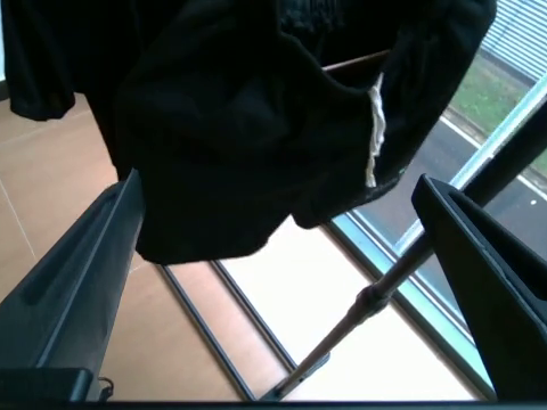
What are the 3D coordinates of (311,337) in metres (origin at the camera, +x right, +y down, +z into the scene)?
(0.131, 0.458, 1.282)

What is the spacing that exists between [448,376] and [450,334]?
14.2 cm

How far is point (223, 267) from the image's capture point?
53.02 inches

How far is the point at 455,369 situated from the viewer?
52.24 inches

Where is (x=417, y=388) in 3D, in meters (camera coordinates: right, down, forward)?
(0.487, 0.623, 1.271)

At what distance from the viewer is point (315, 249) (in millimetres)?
1465

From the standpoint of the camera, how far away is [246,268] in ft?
4.515

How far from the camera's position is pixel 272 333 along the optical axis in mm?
1251

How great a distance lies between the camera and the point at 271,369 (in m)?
1.204

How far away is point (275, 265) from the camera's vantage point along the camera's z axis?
1.404m

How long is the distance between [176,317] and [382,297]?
3.148 ft

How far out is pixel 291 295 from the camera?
135.3 centimetres

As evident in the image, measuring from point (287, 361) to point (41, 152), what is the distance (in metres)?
1.232

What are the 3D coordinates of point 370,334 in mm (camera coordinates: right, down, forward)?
(350, 466, 1348)

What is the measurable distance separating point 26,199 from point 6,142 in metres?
0.313

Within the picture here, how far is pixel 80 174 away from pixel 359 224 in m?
1.122

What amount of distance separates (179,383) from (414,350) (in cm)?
82.2

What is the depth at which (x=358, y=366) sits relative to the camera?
4.206 feet
